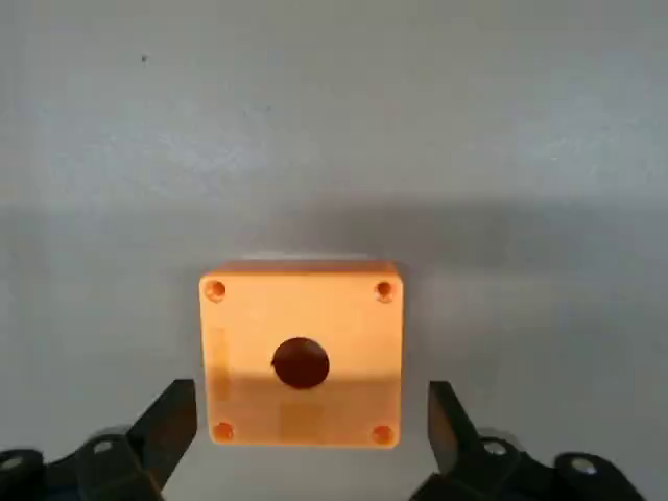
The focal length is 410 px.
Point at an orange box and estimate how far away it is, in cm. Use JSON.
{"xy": [303, 334], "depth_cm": 15.3}
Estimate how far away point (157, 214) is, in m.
0.181
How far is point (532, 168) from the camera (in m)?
0.174
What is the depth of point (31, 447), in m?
0.200
